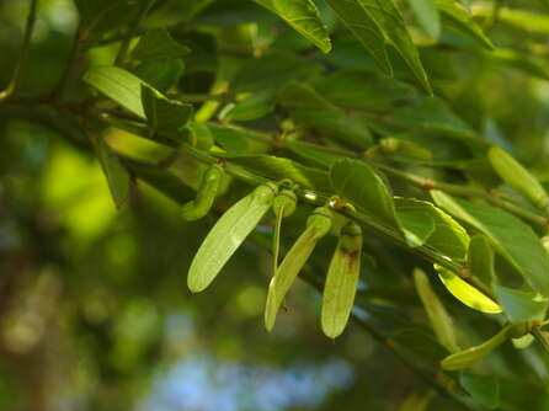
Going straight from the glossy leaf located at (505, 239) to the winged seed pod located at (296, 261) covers seven centimetres.
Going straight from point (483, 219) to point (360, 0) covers eight centimetres.
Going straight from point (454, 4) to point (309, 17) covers six centimetres.
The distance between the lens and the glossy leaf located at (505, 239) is forty centimetres.
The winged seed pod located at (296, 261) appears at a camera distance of thirty-nine centimetres.
